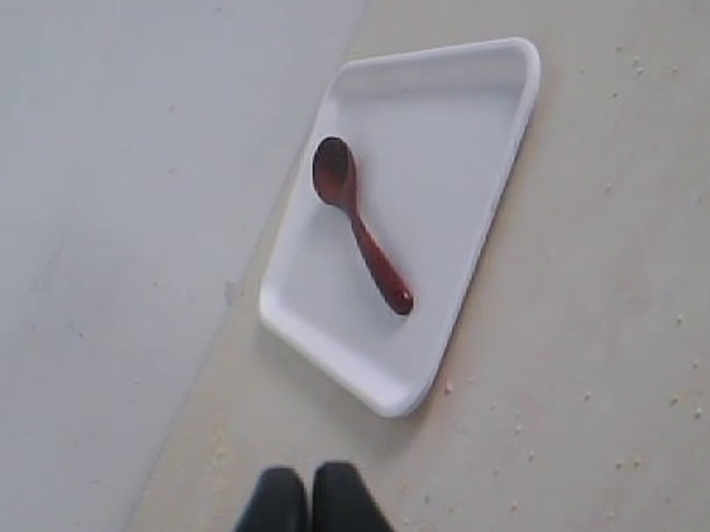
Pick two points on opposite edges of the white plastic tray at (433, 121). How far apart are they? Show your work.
Real size ≈ 19.8 cm
Edge pixels: (330, 374), (447, 48)
Size in pixels = √((447 - 330)² + (374 - 48)²) = 346 px
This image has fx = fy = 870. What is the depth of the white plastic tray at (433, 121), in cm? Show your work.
Distance = focal length · real size / size in pixels = 870 · 19.8 / 346 = 49.8 cm
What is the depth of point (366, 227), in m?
0.530
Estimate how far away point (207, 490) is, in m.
0.646
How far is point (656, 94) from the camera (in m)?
0.346
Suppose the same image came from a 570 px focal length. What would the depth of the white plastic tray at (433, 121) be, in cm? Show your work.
Distance = focal length · real size / size in pixels = 570 · 19.8 / 346 = 32.6 cm
